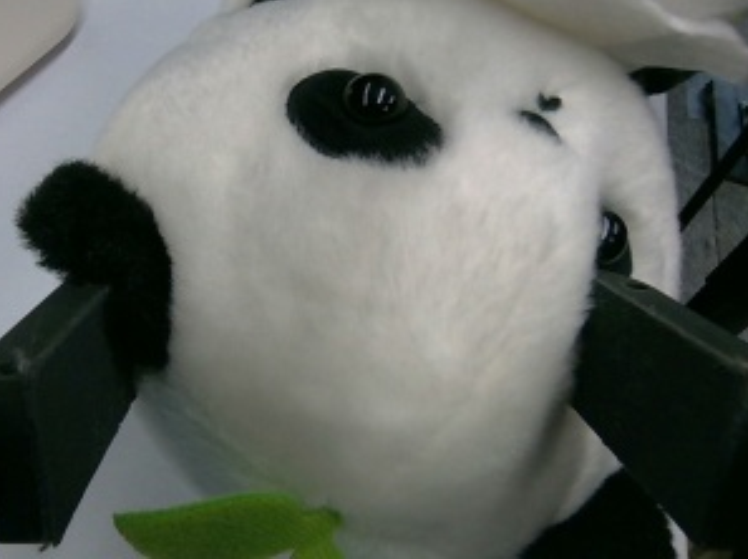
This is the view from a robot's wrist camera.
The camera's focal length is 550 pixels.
Looking from the glossy black eye at [356, 119] in the image, is the plush panda at [348, 207] up or down?
(a) down (b) up
a
Moving the green leaf at [250, 527] toward the plush panda at [348, 207]: up or down, as seen in the picture?
(a) up (b) down
a
Which way sideways should the green leaf at [250, 527] move so that it sits halfway across the photo horizontally?
(a) right (b) left
a
